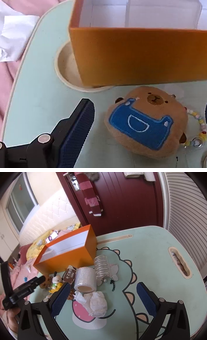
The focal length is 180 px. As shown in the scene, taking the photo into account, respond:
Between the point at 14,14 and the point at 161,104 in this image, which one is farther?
the point at 14,14

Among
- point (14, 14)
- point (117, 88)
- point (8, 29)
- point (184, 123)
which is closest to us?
point (184, 123)

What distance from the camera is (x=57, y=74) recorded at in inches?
6.83

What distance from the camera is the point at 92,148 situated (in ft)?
0.44

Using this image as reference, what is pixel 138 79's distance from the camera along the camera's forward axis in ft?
0.50

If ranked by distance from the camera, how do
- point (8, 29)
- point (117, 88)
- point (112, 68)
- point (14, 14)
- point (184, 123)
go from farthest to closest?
point (14, 14) → point (8, 29) → point (117, 88) → point (112, 68) → point (184, 123)

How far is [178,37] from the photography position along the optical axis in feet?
0.35

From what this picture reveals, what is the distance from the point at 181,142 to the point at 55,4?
360 millimetres

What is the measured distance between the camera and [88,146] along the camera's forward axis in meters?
0.14

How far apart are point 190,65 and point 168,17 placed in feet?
0.14

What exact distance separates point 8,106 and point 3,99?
0.367 feet

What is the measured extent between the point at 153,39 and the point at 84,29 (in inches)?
1.74

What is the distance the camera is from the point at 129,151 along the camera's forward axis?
0.13 metres

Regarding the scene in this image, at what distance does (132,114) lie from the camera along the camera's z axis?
11.4 cm

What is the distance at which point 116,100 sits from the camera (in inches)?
5.77

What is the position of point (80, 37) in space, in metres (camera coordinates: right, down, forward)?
(-0.015, -0.029, 0.112)

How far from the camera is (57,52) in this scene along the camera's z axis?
0.617ft

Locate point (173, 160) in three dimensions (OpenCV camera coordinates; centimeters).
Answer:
(5.0, 6.1, 12.3)

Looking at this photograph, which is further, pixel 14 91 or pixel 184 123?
pixel 14 91

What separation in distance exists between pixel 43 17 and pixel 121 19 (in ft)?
0.36

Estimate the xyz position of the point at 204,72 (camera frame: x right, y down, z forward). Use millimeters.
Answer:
(90, -8, 144)
